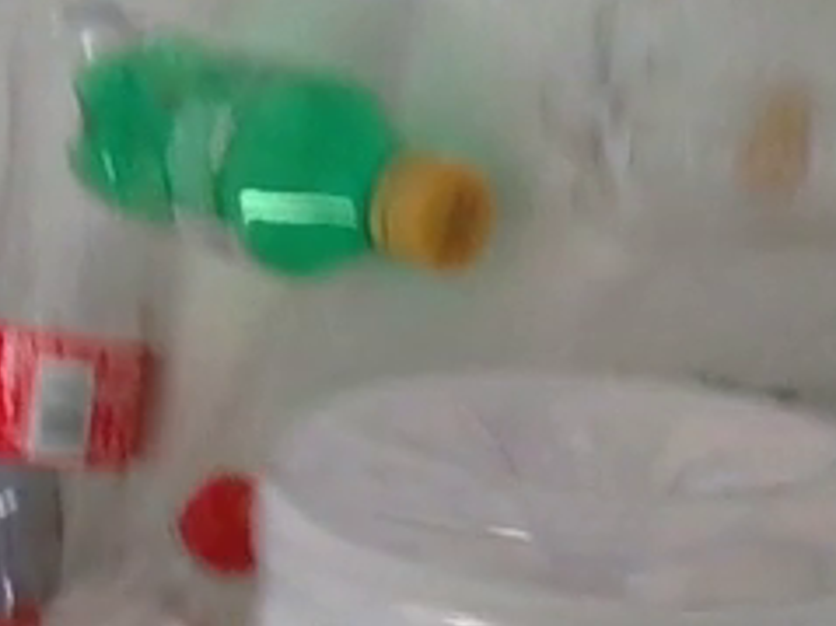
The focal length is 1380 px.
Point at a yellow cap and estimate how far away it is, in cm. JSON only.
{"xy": [431, 204], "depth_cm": 36.2}
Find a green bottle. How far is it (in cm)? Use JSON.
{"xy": [281, 152], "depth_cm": 38.3}
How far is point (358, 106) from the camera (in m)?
0.390
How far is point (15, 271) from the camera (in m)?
0.483
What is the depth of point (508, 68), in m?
0.393
